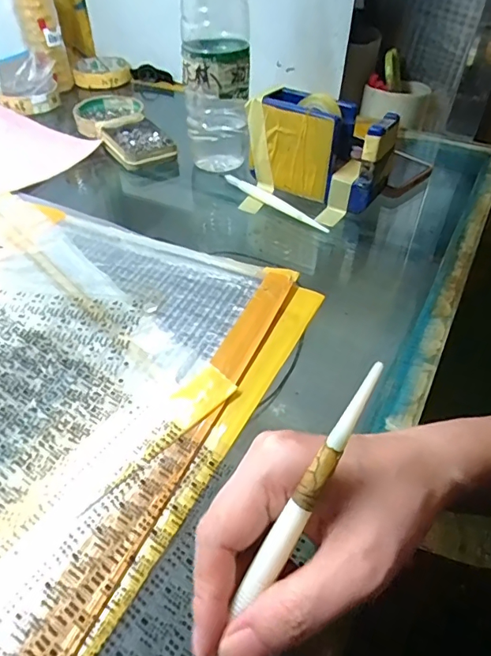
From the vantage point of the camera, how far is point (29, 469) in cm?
24.2

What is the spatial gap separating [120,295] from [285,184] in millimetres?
216

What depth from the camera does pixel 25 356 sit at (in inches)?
11.71

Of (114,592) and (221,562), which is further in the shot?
(114,592)

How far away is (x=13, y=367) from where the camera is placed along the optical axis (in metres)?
0.292

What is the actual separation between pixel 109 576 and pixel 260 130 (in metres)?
0.390

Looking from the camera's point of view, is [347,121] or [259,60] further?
[259,60]

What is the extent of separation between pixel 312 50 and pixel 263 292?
0.397 metres

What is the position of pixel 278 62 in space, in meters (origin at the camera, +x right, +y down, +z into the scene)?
(0.044, -0.352, 0.613)

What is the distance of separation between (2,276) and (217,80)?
26.4 centimetres

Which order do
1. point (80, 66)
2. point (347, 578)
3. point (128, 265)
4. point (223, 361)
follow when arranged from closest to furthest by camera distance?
point (347, 578), point (223, 361), point (128, 265), point (80, 66)

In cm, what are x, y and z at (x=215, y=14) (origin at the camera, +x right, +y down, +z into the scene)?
(-2.8, -30.1, 44.3)

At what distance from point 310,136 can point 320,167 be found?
30mm

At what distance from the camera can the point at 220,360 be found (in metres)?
0.300

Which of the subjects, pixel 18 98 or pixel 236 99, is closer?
pixel 236 99

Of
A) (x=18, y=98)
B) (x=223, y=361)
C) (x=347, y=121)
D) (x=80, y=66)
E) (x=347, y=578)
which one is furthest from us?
(x=80, y=66)

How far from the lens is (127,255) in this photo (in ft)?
1.248

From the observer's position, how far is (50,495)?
0.759 ft

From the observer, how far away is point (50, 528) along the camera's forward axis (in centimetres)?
22.0

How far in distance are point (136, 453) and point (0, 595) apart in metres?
0.084

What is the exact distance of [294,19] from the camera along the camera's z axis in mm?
561

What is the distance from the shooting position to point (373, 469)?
19.0cm

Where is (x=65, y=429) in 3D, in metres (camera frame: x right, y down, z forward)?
(-0.101, 0.057, 0.258)
